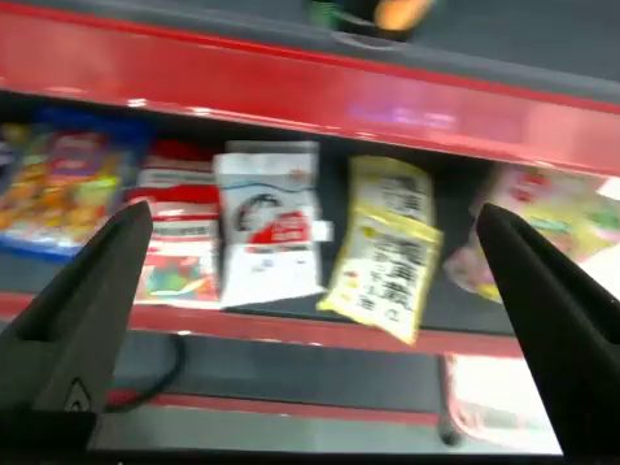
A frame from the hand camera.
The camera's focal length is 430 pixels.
<question>After rotating the image a quarter turn to the right, would the yellow packet at x=387, y=263 sit below or above the white packet at x=265, y=172?</question>
<answer>below</answer>
<question>If the white packet at x=265, y=172 drifted to the left in the image, would it gain clearance from the yellow packet at x=387, y=263?</question>
<answer>yes</answer>
<question>If someone viewed this photo upside down, would the yellow packet at x=387, y=263 look higher than the white packet at x=265, y=172 to them?</question>
<answer>yes</answer>
